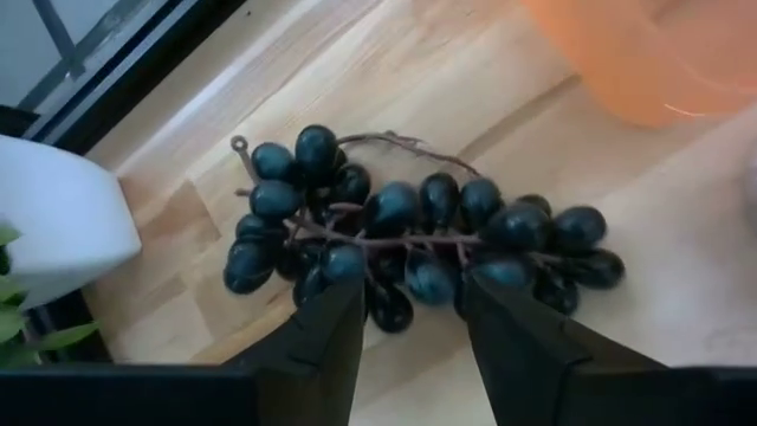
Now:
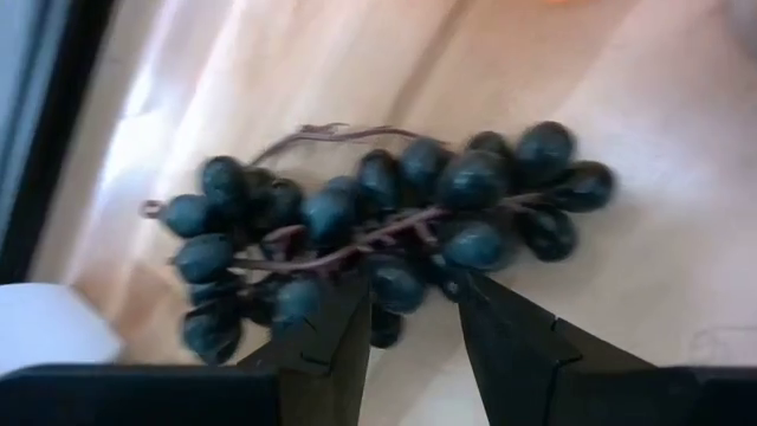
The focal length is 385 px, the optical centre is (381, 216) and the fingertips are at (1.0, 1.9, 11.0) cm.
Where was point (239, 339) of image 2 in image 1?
[269, 277]
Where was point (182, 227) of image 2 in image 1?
[264, 168]
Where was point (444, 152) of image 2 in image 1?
[499, 197]
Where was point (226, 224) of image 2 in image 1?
[301, 180]
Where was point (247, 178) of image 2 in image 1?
[336, 151]
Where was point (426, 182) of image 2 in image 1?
[480, 214]
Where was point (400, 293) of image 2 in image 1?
[432, 288]
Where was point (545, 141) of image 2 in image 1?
[583, 221]
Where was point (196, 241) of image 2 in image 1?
[275, 184]
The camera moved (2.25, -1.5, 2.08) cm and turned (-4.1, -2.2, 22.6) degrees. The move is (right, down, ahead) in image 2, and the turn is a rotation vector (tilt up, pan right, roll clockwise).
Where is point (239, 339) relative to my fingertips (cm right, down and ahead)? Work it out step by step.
In image 1: (269, 277)
Lens distortion: small
Corrected for the turn = (269, 277) rotated by (4.1, 2.2, -22.6) degrees = (312, 284)
Shift in x = 312 - 239 = 73 px
Pixels from centre = 312 - 381 = -69 px
Depth = (focal length * move right - pixels from centre * move ahead) / shift = (385 * 2.25 - (-69) * 2.08) / 73 = (866.25 - (-143.52)) / 73 = 1009.77 / 73 = 13.8 cm
Right of the camera = (x - centre x) * depth / focal length = (239 - 381) * 13.8 / 385 = -5.1 cm
Down from the camera = (y - centre y) * depth / focal length = (339 - 216) * 13.8 / 385 = 4.4 cm
From the fingertips = (right, down, depth) - fingertips = (-5.1, 4.4, 13.8) - (1.0, 1.9, 11.0) = (-6.1, 2.5, 2.8) cm
Between the fingers? no
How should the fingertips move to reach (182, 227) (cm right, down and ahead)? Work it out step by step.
In image 1: (264, 168)
Lens distortion: small
Corrected for the turn = (264, 168) rotated by (4.1, 2.2, -22.6) degrees = (264, 187)
Shift in x = 264 - 182 = 82 px
Pixels from centre = 264 - 381 = -117 px
Depth = (focal length * move right - pixels from centre * move ahead) / shift = (385 * 2.25 - (-117) * 2.08) / 82 = (866.25 - (-243.36)) / 82 = 1109.61 / 82 = 13.5 cm
Right of the camera = (x - centre x) * depth / focal length = (182 - 381) * 13.5 / 385 = -7.0 cm
Down from the camera = (y - centre y) * depth / focal length = (227 - 216) * 13.5 / 385 = 0.4 cm
From the fingertips = (right, down, depth) - fingertips = (-7.0, 0.4, 13.5) - (1.0, 1.9, 11.0) = (-8.0, -1.5, 2.5) cm
Between the fingers? no
